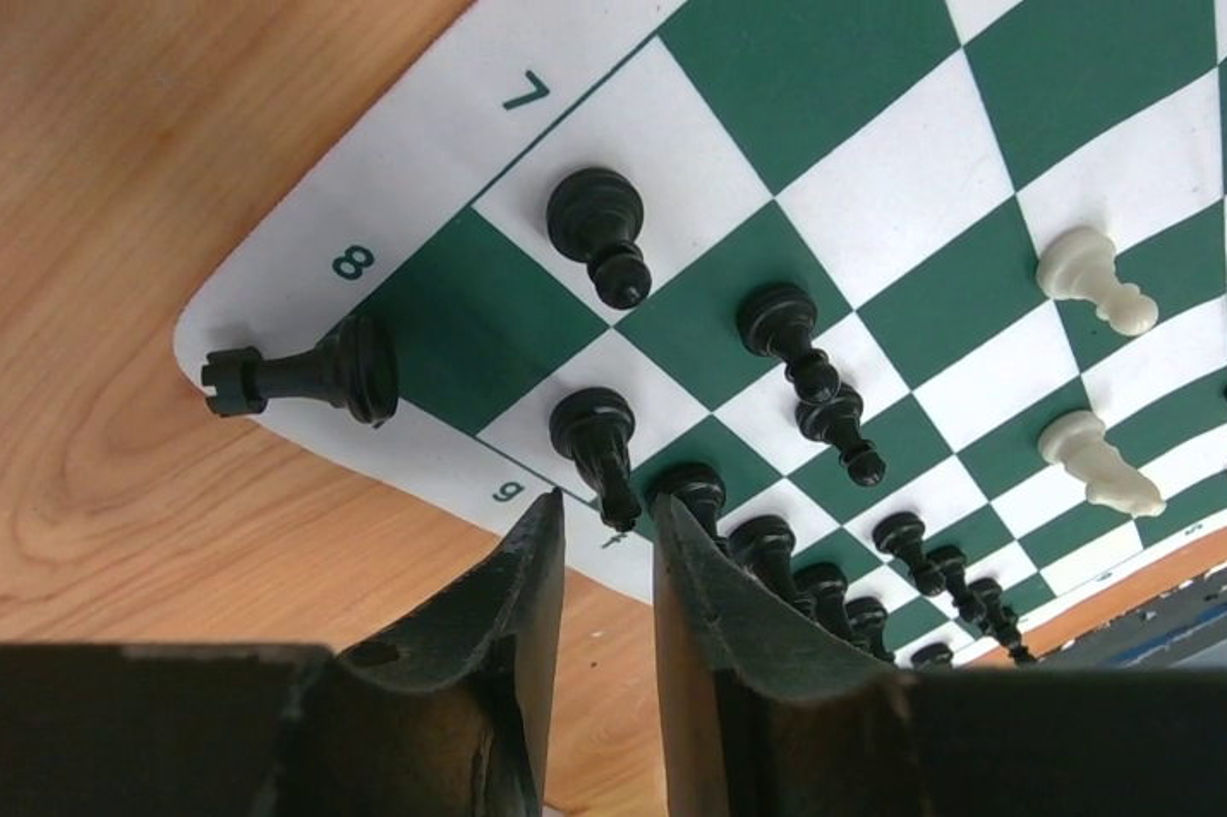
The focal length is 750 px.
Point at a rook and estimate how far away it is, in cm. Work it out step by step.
Pixel: (304, 366)
Edges: (201, 372), (397, 372)
Apparent size = 397 - 201 = 196 px
Real size ~ 2.9 cm
Depth = focal length * real size / apparent size = 750 * 2.9 / 196 = 11.1 cm
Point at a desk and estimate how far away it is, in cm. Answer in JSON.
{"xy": [47, 258], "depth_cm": 10.5}
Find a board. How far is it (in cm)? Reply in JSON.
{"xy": [390, 163], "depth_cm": 10.8}
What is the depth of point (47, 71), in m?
0.090
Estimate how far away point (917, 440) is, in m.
0.195
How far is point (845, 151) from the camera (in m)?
0.126
